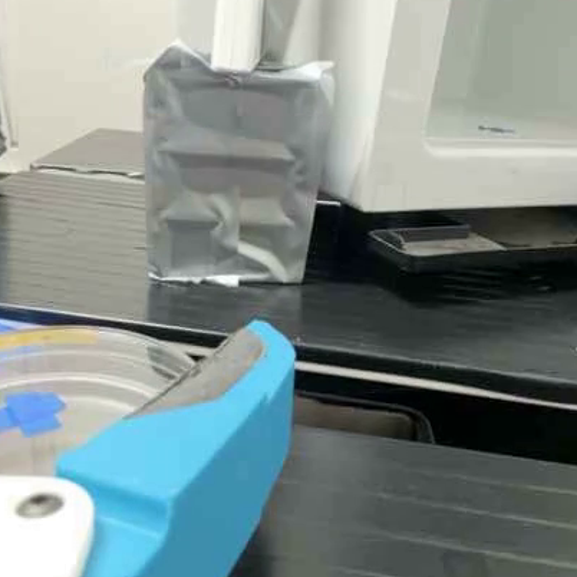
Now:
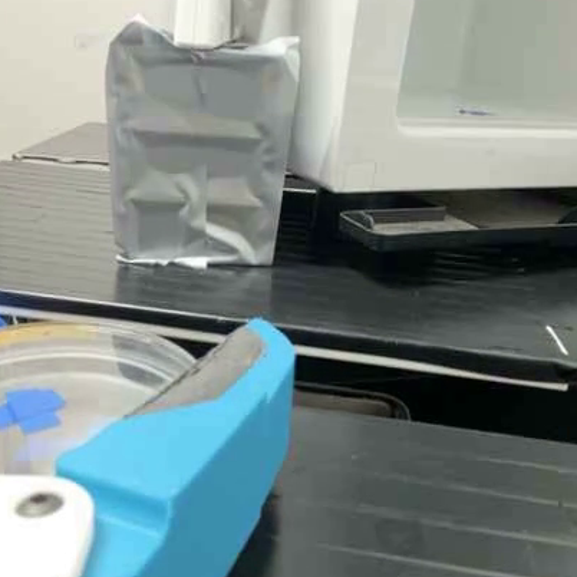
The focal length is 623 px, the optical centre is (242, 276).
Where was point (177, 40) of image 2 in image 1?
[214, 65]
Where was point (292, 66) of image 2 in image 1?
[326, 90]
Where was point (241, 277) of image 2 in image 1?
[272, 295]
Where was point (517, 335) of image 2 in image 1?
[549, 357]
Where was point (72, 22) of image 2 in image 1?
[77, 25]
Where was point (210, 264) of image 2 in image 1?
[241, 282]
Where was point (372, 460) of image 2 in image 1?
[427, 489]
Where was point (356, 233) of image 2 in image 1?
[387, 252]
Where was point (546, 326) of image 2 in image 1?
[576, 348]
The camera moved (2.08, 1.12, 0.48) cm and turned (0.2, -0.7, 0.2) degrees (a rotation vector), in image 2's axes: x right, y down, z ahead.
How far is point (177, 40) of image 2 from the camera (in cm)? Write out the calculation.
Match in image 1: (214, 65)
Lens distortion: small
With the camera's turn undone = (214, 65) rotated by (-0.2, 0.7, -0.2) degrees = (221, 68)
Shift in x = 221 - 177 = 44 px
Pixels from centre = 221 - 242 = -21 px
Depth = (focal length * move right - pixels from centre * move ahead) / shift = (623 * 2.08 - (-21) * 0.48) / 44 = (1295.84 - (-10.08)) / 44 = 1305.92 / 44 = 29.7 cm
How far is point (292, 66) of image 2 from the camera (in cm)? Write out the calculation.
Match in image 1: (326, 90)
Lens distortion: small
With the camera's turn undone = (326, 90) rotated by (-0.2, 0.7, -0.2) degrees = (333, 92)
Shift in x = 333 - 292 = 41 px
Pixels from centre = 333 - 242 = 91 px
Depth = (focal length * move right - pixels from centre * move ahead) / shift = (623 * 2.08 - 91 * 0.48) / 41 = (1295.84 - 43.68) / 41 = 1252.16 / 41 = 30.5 cm
